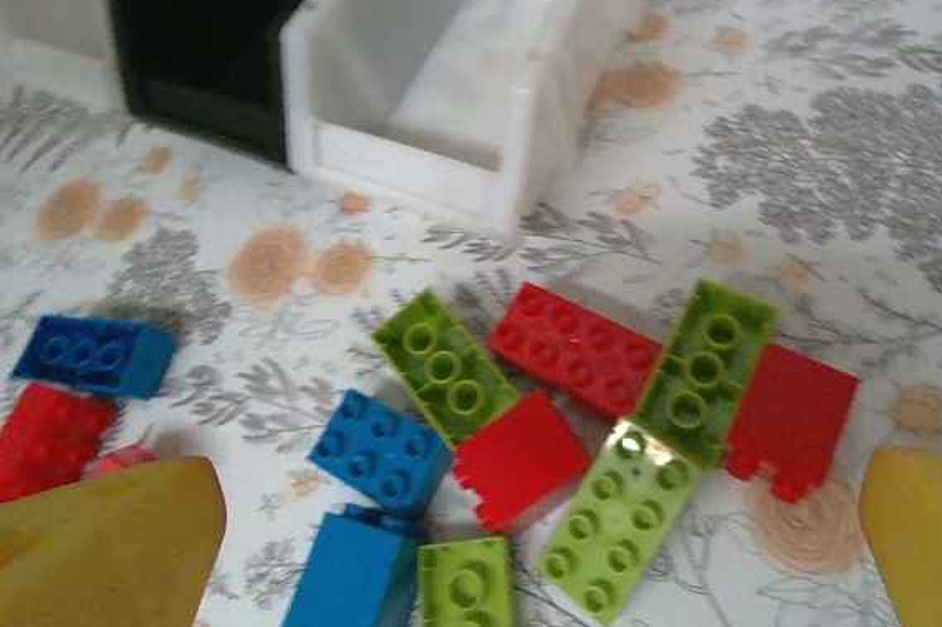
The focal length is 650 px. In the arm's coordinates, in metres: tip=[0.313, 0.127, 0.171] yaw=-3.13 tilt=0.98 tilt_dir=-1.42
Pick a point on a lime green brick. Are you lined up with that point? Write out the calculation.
Lime green brick: at (616, 520)
Going straight down, the gripper lands at: (629, 554)
Offset right in the image ≈ -0.004 m
Offset up in the image ≈ 0.010 m
Image right, in the arm's axes = (cos(yaw), sin(yaw)) = (cos(-3.13), sin(-3.13)) = (-1.000, -0.012)
Image up, in the arm's axes = (-sin(yaw), cos(yaw)) = (0.012, -1.000)
Move = offset right * image right + offset up * image up = -0.004 * (-1.000, -0.012) + 0.010 * (0.012, -1.000) = (0.004, -0.010) m
Target = tip + move = (0.313, 0.127) + (0.004, -0.010) = (0.317, 0.117) m
Length of the move = sqrt(0.004^2 + (-0.010)^2) = 0.011 m
Lined up (within 0.02 m)? 0.011 < 0.02, so yes
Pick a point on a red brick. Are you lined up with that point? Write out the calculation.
Red brick: at (580, 346)
Going straight down, the gripper lands at: (629, 554)
Offset right in the image ≈ -0.013 m
Offset up in the image ≈ 0.073 m
Image right, in the arm's axes = (cos(yaw), sin(yaw)) = (cos(-3.13), sin(-3.13)) = (-1.000, -0.012)
Image up, in the arm's axes = (-sin(yaw), cos(yaw)) = (0.012, -1.000)
Move = offset right * image right + offset up * image up = -0.013 * (-1.000, -0.012) + 0.073 * (0.012, -1.000) = (0.014, -0.073) m
Target = tip + move = (0.313, 0.127) + (0.014, -0.073) = (0.327, 0.054) m
Length of the move = sqrt(0.014^2 + (-0.073)^2) = 0.074 m
Lined up (within 0.02 m)? 0.074 >= 0.02, so no
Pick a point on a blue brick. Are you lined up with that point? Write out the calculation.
Blue brick: at (379, 449)
Going straight down, the gripper lands at: (629, 554)
Offset right in the image ≈ -0.092 m
Offset up in the image ≈ 0.039 m
Image right, in the arm's axes = (cos(yaw), sin(yaw)) = (cos(-3.13), sin(-3.13)) = (-1.000, -0.012)
Image up, in the arm's axes = (-sin(yaw), cos(yaw)) = (0.012, -1.000)
Move = offset right * image right + offset up * image up = -0.092 * (-1.000, -0.012) + 0.039 * (0.012, -1.000) = (0.092, -0.038) m
Target = tip + move = (0.313, 0.127) + (0.092, -0.038) = (0.405, 0.089) m
Length of the move = sqrt(0.092^2 + (-0.038)^2) = 0.100 m
Lined up (within 0.02 m)? 0.100 >= 0.02, so no
